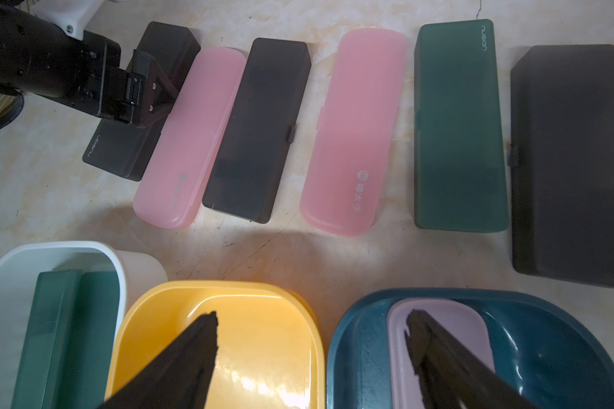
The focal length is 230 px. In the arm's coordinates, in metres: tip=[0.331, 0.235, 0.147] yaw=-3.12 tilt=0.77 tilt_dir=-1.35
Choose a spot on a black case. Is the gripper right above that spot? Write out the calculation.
Black case: pixel (572, 190)
Spot straight below the gripper: (339, 299)
Offset right in the picture: about 0.197 m
Offset up in the picture: about 0.087 m
Picture right, in the arm's axes = (cos(yaw), sin(yaw)) = (cos(-3.12), sin(-3.12)) = (-1.000, -0.022)
Picture up, in the arm's axes = (-sin(yaw), cos(yaw)) = (0.022, -1.000)
Move = offset right * picture right + offset up * picture up = 0.197 * (-1.000, -0.022) + 0.087 * (0.022, -1.000) = (-0.195, -0.091) m
Target = tip + move = (0.331, 0.235) + (-0.195, -0.091) = (0.136, 0.144) m
Length of the move = sqrt((-0.195)^2 + (-0.091)^2) = 0.215 m
Lined up (within 0.02 m)? 0.215 >= 0.02, so no
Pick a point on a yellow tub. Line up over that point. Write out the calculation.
Yellow tub: pixel (270, 369)
Spot straight below the gripper: (339, 299)
Offset right in the picture: about -0.066 m
Offset up in the picture: about -0.060 m
Picture right, in the arm's axes = (cos(yaw), sin(yaw)) = (cos(-3.12), sin(-3.12)) = (-1.000, -0.022)
Picture up, in the arm's axes = (-sin(yaw), cos(yaw)) = (0.022, -1.000)
Move = offset right * picture right + offset up * picture up = -0.066 * (-1.000, -0.022) + (-0.060) * (0.022, -1.000) = (0.065, 0.061) m
Target = tip + move = (0.331, 0.235) + (0.065, 0.061) = (0.396, 0.296) m
Length of the move = sqrt(0.065^2 + 0.061^2) = 0.089 m
Already lined up (within 0.02 m)? 0.089 >= 0.02, so no
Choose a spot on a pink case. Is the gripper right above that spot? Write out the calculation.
Pink case: pixel (347, 168)
Spot straight below the gripper: (339, 299)
Offset right in the picture: about 0.013 m
Offset up in the picture: about 0.121 m
Picture right, in the arm's axes = (cos(yaw), sin(yaw)) = (cos(-3.12), sin(-3.12)) = (-1.000, -0.022)
Picture up, in the arm's axes = (-sin(yaw), cos(yaw)) = (0.022, -1.000)
Move = offset right * picture right + offset up * picture up = 0.013 * (-1.000, -0.022) + 0.121 * (0.022, -1.000) = (-0.010, -0.121) m
Target = tip + move = (0.331, 0.235) + (-0.010, -0.121) = (0.321, 0.114) m
Length of the move = sqrt((-0.010)^2 + (-0.121)^2) = 0.121 m
Lined up (within 0.02 m)? 0.121 >= 0.02, so no
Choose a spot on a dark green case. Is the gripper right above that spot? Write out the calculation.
Dark green case: pixel (461, 193)
Spot straight below the gripper: (339, 299)
Offset right in the picture: about 0.113 m
Offset up in the picture: about 0.089 m
Picture right, in the arm's axes = (cos(yaw), sin(yaw)) = (cos(-3.12), sin(-3.12)) = (-1.000, -0.022)
Picture up, in the arm's axes = (-sin(yaw), cos(yaw)) = (0.022, -1.000)
Move = offset right * picture right + offset up * picture up = 0.113 * (-1.000, -0.022) + 0.089 * (0.022, -1.000) = (-0.111, -0.091) m
Target = tip + move = (0.331, 0.235) + (-0.111, -0.091) = (0.220, 0.144) m
Length of the move = sqrt((-0.111)^2 + (-0.091)^2) = 0.144 m
Lined up (within 0.02 m)? 0.144 >= 0.02, so no
